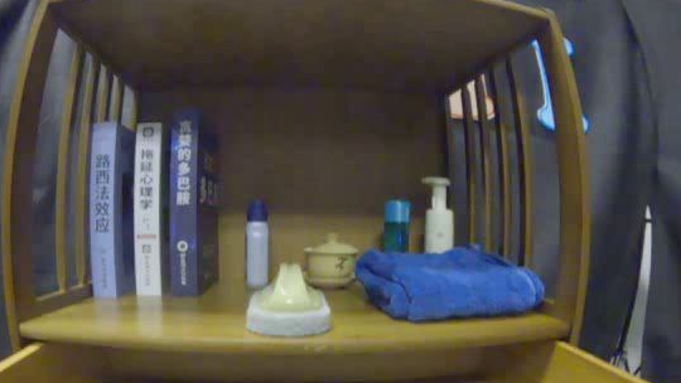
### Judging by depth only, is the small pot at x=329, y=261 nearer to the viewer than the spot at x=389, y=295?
Nope.

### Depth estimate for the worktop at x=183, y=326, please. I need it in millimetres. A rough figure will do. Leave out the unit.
339

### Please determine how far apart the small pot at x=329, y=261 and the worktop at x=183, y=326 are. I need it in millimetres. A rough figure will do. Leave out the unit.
269

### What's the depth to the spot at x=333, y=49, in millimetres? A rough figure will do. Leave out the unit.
553

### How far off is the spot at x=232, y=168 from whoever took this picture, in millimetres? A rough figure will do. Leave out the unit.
682

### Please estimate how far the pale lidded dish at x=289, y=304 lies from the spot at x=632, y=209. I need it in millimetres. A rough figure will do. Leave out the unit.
1009

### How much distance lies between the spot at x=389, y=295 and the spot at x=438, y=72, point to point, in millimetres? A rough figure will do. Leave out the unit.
416

